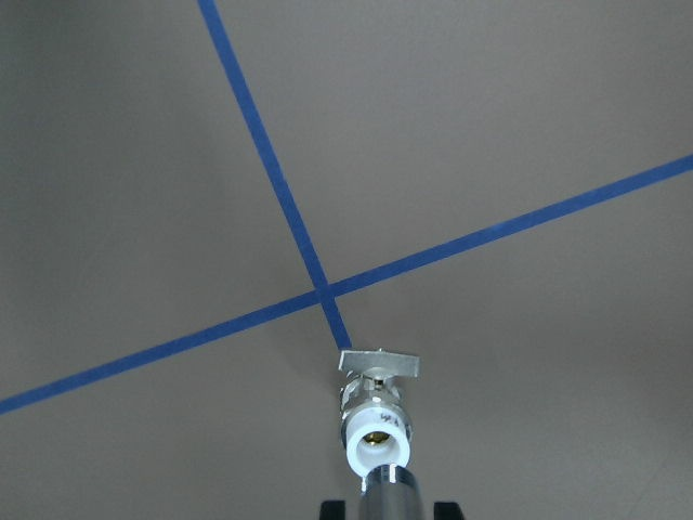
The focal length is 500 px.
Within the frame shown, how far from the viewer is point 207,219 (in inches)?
13.32

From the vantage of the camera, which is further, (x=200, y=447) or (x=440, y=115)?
(x=200, y=447)

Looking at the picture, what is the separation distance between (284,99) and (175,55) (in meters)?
0.075

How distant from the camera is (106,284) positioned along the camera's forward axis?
34.6cm

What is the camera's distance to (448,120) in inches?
12.89

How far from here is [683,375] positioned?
1.158ft

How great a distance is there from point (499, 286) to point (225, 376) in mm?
202

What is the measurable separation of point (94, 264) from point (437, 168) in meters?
0.243

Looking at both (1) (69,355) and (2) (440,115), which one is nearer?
(2) (440,115)

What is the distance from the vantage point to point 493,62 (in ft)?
1.055

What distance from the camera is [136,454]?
1.198 feet

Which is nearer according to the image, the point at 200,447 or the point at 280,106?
the point at 280,106

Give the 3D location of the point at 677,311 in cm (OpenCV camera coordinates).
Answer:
(23.0, 3.7, 34.6)

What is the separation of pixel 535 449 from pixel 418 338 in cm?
12.0

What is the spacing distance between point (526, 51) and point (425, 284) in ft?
0.540

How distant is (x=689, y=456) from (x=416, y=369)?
0.744 ft

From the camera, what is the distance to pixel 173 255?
34.2 centimetres

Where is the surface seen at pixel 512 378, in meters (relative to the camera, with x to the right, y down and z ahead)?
(0.118, 0.085, 0.354)

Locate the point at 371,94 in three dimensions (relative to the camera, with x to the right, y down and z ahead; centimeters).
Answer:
(1.6, -10.7, 32.5)

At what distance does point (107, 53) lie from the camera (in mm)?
322

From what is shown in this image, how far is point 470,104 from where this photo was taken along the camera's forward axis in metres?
0.326
